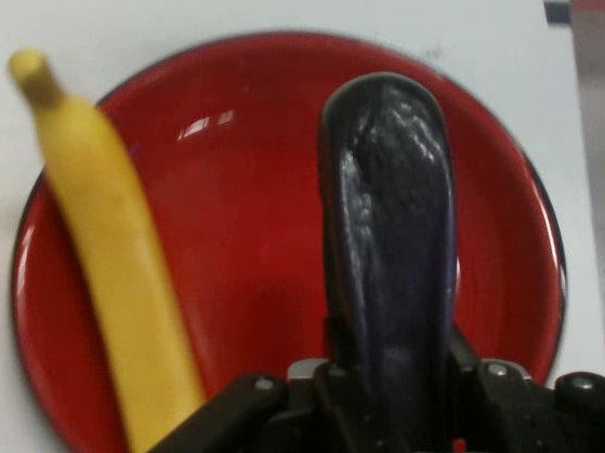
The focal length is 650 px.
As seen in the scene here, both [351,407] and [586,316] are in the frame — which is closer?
[351,407]

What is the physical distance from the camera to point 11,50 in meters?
0.36

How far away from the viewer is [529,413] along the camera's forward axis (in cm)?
11.3

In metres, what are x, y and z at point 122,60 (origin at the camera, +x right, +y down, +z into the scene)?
(-0.098, -0.091, 0.357)

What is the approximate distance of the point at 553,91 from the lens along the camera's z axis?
0.35m

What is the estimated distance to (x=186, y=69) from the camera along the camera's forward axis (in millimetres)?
321

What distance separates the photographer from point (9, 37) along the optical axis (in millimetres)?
362

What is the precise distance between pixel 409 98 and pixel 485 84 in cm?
20.2

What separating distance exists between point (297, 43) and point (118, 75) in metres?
0.10

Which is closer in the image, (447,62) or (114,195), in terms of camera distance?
(114,195)

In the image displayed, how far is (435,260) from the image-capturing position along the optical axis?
16.0 centimetres

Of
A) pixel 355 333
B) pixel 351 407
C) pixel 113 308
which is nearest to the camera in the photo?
pixel 351 407

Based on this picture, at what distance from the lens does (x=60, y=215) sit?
298 mm

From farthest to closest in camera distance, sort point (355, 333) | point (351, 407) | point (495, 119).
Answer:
point (495, 119)
point (355, 333)
point (351, 407)

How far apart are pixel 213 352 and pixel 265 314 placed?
3.0 centimetres

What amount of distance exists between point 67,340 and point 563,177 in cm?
25.1

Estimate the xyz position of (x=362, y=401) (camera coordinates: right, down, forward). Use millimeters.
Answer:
(11, 32, 118)

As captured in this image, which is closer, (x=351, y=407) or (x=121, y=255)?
(x=351, y=407)

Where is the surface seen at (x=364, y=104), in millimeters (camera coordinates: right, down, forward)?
(15, -31, 165)

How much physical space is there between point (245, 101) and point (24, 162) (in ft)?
0.40

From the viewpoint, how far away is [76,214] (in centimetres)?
27.8

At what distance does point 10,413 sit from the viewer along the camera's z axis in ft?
1.00

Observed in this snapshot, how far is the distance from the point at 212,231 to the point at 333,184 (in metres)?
0.17
